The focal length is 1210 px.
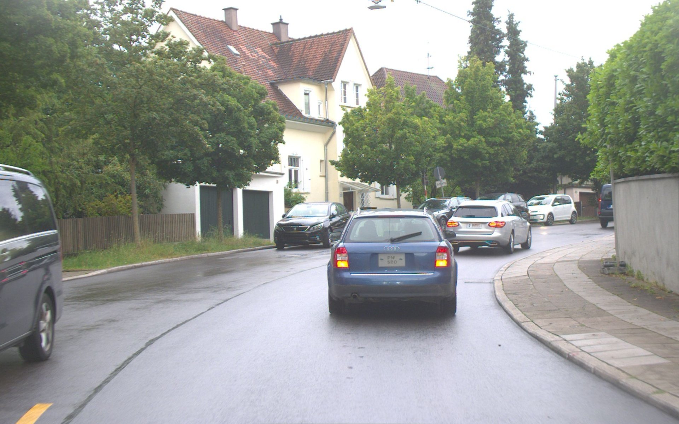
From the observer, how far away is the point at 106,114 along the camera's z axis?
106 feet

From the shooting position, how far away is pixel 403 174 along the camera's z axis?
51117 millimetres

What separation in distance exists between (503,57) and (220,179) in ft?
114

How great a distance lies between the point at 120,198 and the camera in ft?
130

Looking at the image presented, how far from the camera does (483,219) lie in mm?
32226

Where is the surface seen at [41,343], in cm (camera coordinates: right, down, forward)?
(-280, 128, 1146)

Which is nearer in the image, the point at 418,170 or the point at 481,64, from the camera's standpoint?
the point at 418,170

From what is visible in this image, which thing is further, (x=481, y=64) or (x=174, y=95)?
(x=481, y=64)

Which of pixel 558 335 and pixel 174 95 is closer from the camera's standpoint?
pixel 558 335

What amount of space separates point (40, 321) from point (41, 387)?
3.48 feet

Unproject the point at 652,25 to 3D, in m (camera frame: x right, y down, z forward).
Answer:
(4.41, -2.53, 16.95)

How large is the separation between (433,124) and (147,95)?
21.8m

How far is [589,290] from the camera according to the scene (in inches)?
758

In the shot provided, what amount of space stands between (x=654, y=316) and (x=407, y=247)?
316cm

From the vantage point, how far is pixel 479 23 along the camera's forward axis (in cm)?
6881

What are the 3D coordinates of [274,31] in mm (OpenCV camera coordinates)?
(-3239, -9042, 62485)

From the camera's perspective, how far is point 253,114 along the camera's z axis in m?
36.9

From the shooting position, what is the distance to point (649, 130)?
18581 millimetres

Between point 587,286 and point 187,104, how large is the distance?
15808 mm

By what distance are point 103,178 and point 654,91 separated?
24.8 m

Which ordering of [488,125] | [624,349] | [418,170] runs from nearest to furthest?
[624,349] → [418,170] → [488,125]

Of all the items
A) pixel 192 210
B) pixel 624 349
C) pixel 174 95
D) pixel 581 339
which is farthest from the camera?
pixel 192 210

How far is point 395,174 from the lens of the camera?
51487 mm
